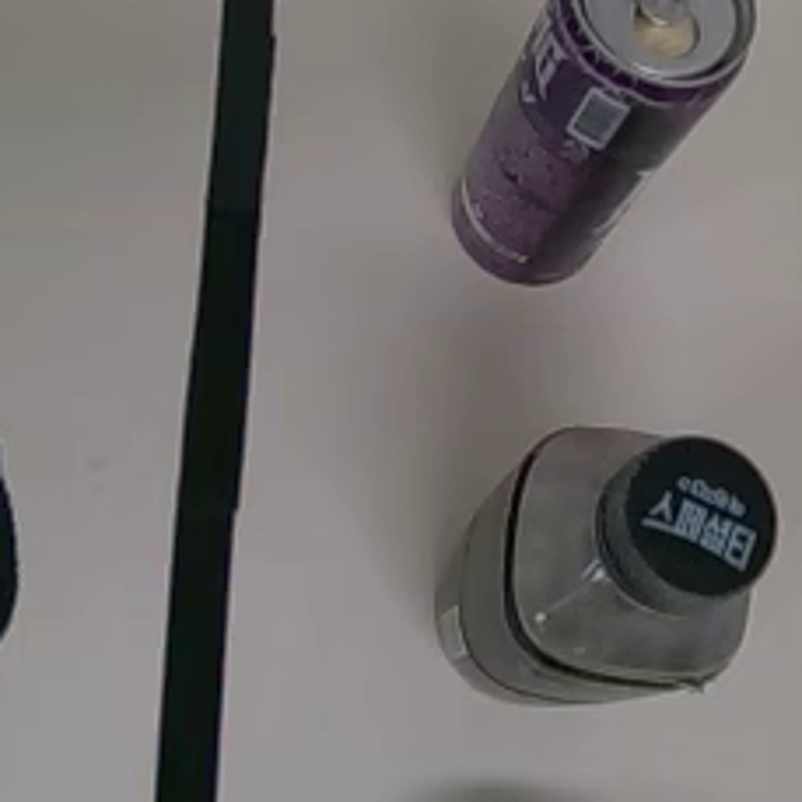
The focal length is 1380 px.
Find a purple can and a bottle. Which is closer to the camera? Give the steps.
Purple can: at (639, 33), depth ≈ 37.7 cm
Bottle: at (600, 576), depth ≈ 33.2 cm
Depths: 33.2 < 37.7
Closer: bottle
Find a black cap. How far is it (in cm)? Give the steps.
Pixel: (688, 506)
Edges: (604, 521), (775, 521)
Span in pixels = 775 − 604 = 171 px
Real span ≈ 4.1 cm
Depth = focal length × real span ÷ span in pixels = 1380 × 4.1 ÷ 171 = 33.1 cm
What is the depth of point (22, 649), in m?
0.420
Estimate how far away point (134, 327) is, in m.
0.461
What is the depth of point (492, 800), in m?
0.446
